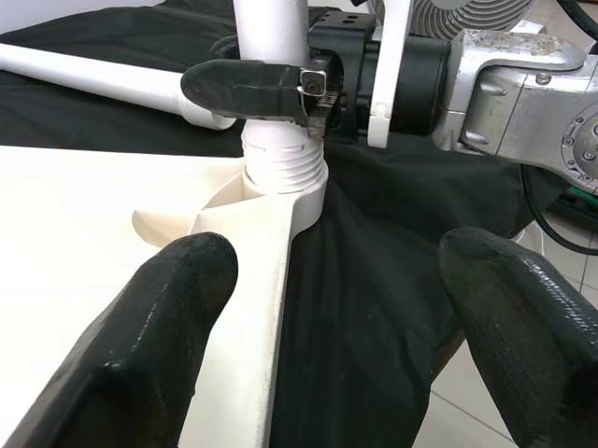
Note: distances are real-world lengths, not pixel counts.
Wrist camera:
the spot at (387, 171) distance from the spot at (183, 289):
226 millimetres
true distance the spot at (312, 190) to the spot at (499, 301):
156 millimetres
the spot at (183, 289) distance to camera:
71 millimetres
